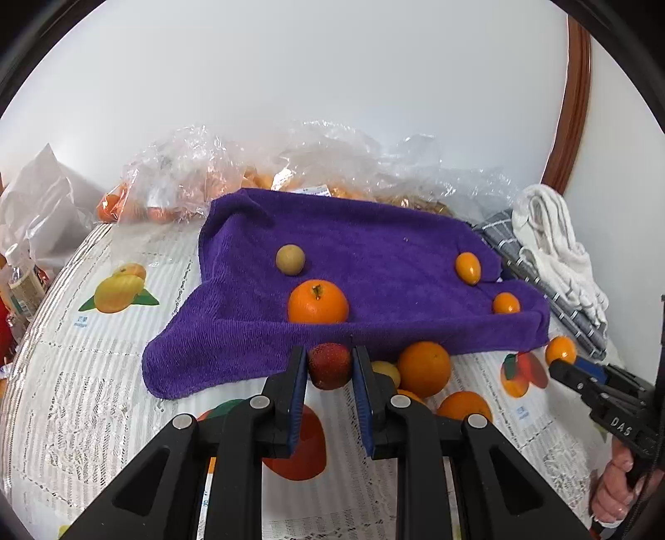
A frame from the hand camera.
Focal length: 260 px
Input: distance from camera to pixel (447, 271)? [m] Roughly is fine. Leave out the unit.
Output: 0.29
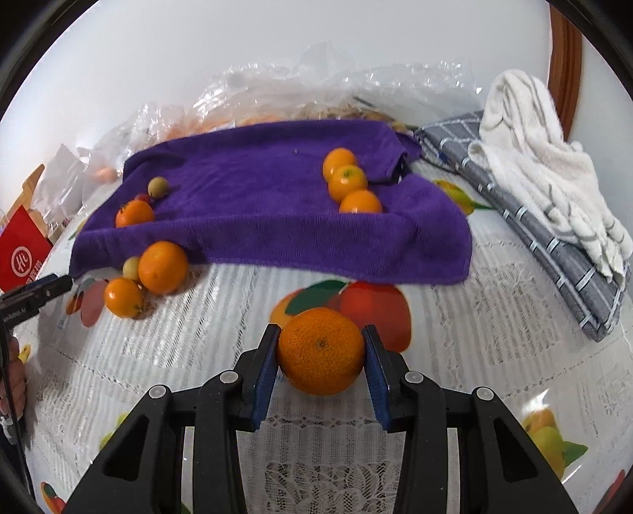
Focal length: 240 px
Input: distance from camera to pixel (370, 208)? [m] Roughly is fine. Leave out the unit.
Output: 0.16
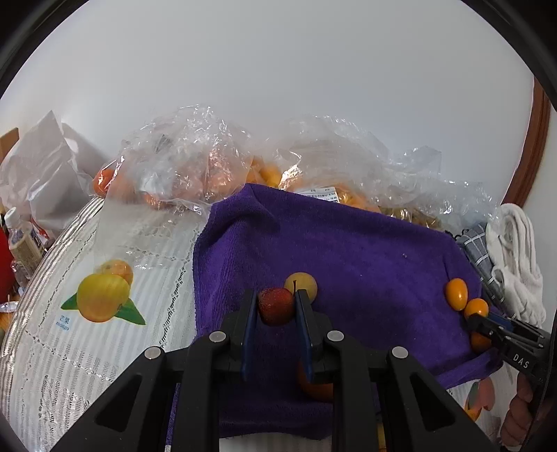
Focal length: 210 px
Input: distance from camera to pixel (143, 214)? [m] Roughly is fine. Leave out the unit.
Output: 0.21
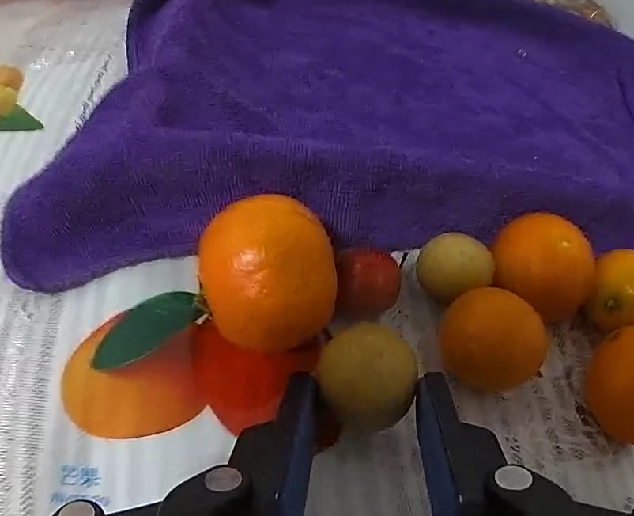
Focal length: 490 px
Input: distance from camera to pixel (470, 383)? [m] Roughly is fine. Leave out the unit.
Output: 0.13
